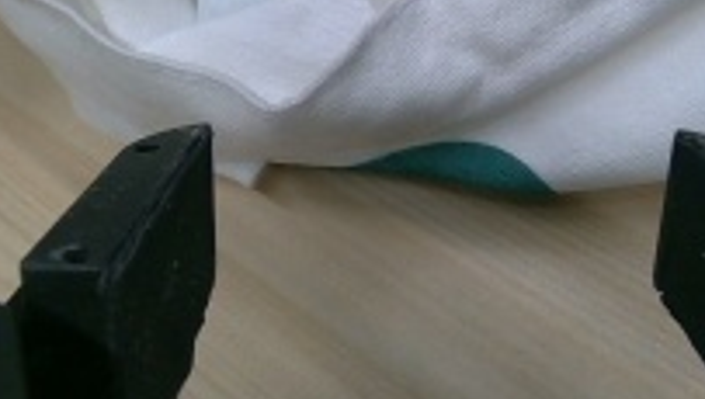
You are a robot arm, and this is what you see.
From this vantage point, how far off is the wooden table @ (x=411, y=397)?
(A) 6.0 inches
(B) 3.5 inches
(A)

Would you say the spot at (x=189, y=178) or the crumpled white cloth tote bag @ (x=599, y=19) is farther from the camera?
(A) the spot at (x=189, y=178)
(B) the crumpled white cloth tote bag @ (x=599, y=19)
(B)

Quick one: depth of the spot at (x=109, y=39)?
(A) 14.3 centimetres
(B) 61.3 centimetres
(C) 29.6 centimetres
(A)

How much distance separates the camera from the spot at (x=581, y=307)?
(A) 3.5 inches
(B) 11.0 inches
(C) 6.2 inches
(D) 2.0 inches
(C)

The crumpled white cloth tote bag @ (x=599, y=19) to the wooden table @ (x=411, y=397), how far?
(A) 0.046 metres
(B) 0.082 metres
(B)

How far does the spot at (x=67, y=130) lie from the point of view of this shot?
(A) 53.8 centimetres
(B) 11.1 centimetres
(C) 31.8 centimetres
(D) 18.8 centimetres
(D)

